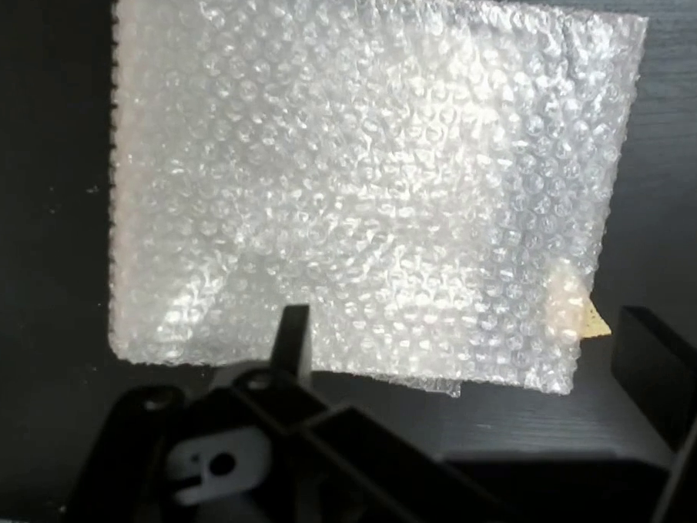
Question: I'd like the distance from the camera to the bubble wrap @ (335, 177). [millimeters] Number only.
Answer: 329

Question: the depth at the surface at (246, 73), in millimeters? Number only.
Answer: 322

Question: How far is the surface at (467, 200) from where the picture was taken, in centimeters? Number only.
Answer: 33.1

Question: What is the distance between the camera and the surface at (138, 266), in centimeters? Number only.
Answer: 36.4

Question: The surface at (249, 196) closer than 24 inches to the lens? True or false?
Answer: true

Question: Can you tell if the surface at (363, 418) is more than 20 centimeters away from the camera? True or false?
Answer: false

